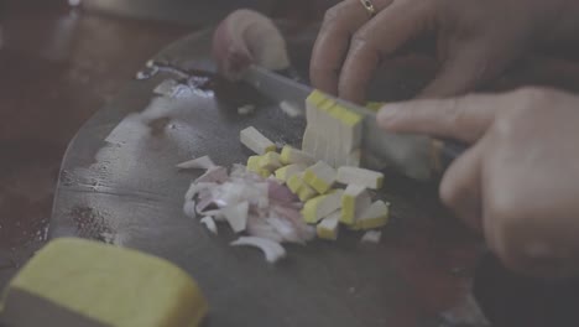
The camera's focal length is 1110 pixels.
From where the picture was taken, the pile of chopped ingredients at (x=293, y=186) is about 25 inches away.
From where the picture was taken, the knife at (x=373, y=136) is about 25 inches away.
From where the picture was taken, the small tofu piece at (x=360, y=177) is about 25 inches away.
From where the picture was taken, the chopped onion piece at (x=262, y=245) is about 23 inches away.
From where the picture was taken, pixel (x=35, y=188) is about 28 inches away.
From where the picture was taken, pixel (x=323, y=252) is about 23 inches away.
